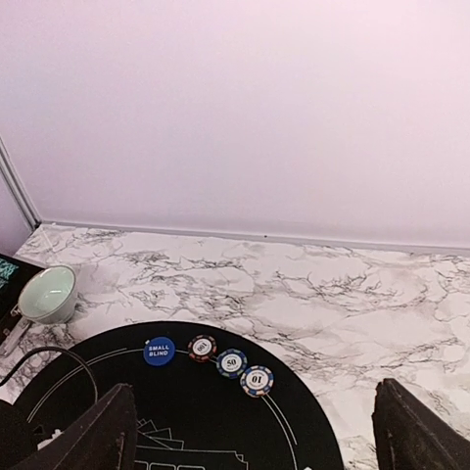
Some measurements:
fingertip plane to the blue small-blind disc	27.3 cm
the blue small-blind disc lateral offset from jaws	left 13.4 cm
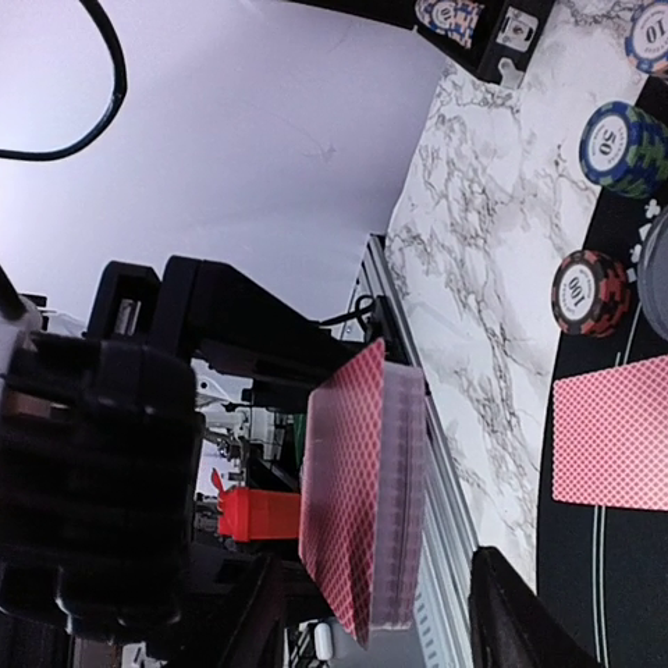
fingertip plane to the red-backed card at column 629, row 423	8.8 cm
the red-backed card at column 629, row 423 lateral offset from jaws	right 11.1 cm
